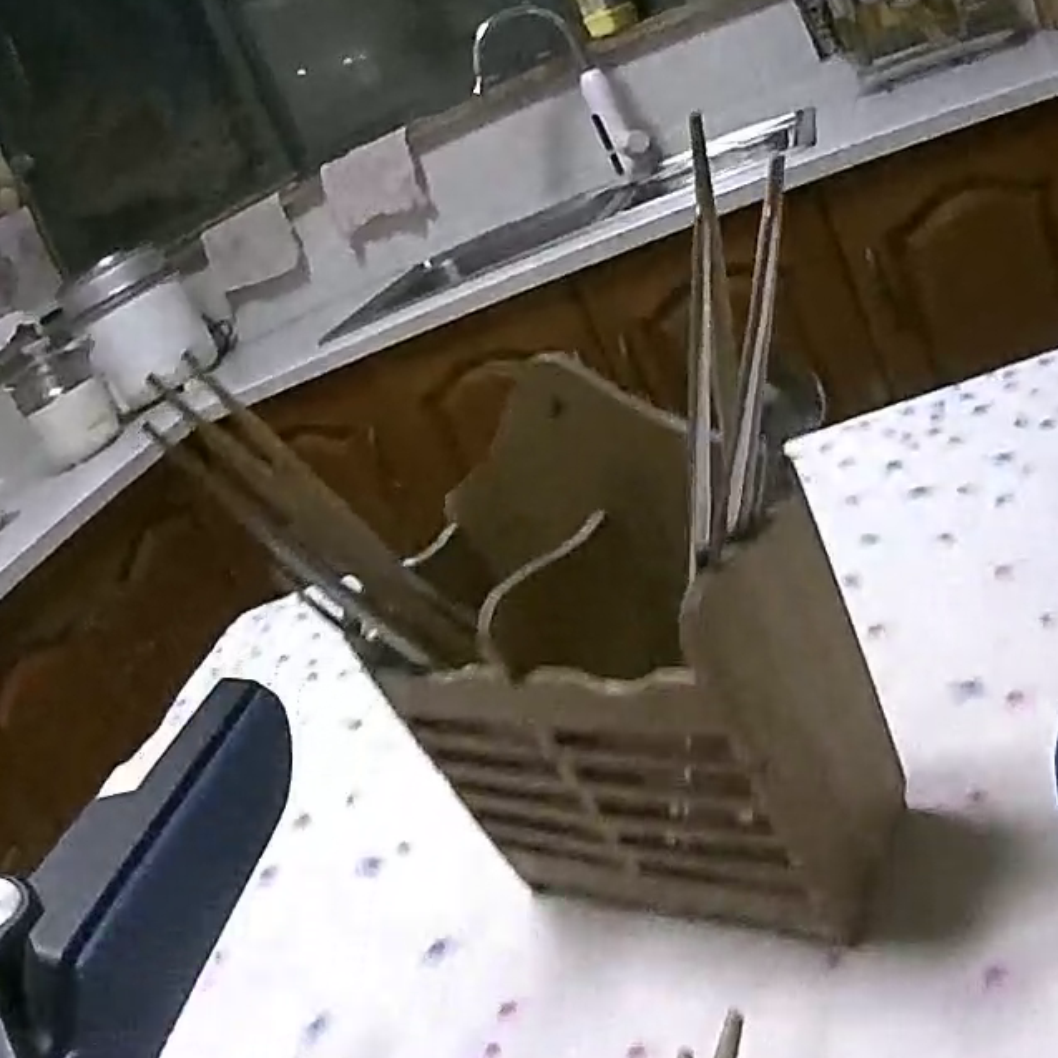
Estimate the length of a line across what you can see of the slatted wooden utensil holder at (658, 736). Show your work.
True size: about 18.7 cm
Opposite edges: (419, 556), (903, 800)
Apparent size = sqrt((903 - 419)^2 + (800 - 556)^2) = 542 px
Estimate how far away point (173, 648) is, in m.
1.381
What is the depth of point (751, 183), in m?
1.270
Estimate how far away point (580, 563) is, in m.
0.312
